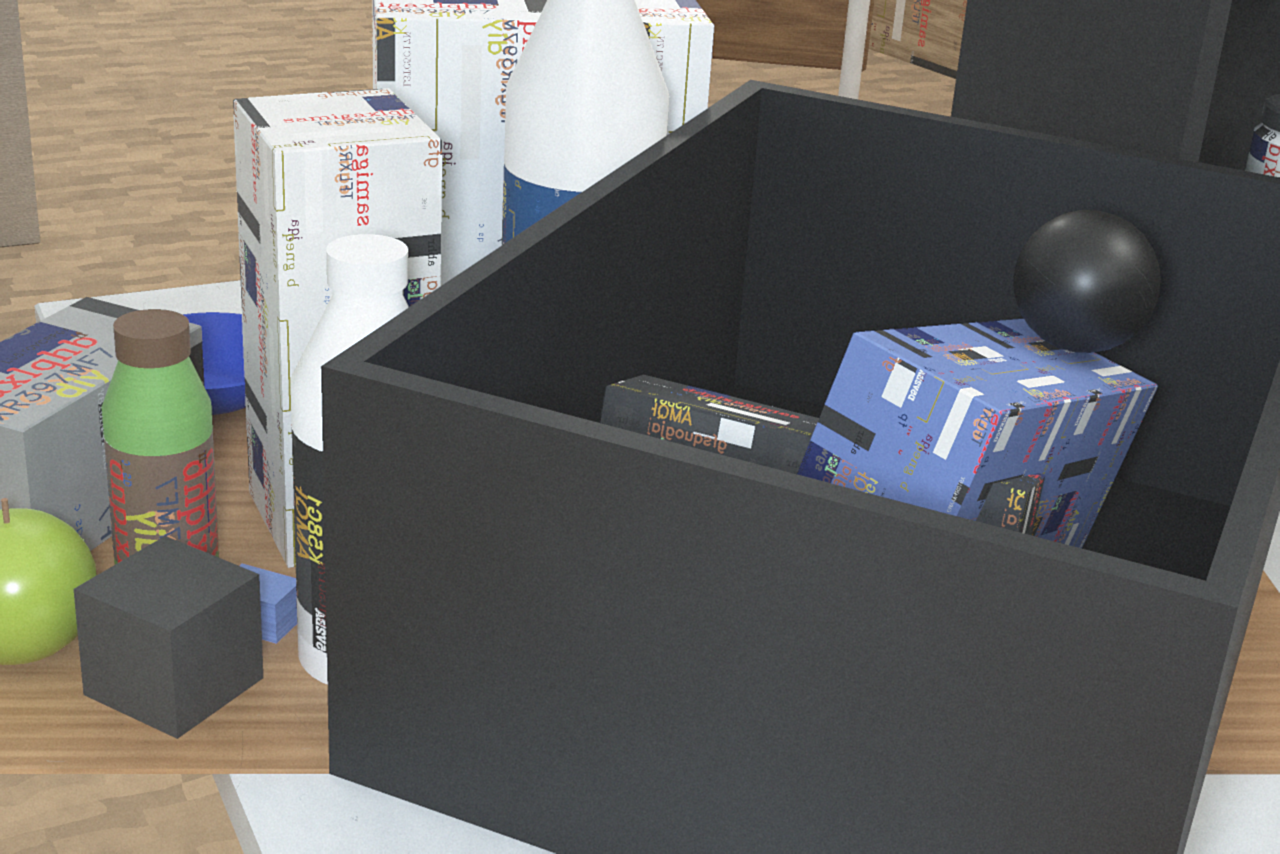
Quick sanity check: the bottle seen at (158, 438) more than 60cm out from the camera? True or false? true
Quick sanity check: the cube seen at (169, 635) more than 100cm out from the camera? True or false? false
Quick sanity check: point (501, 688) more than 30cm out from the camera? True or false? true
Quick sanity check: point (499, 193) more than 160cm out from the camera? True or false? false
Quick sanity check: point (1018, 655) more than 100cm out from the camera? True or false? false
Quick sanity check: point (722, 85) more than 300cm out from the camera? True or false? true
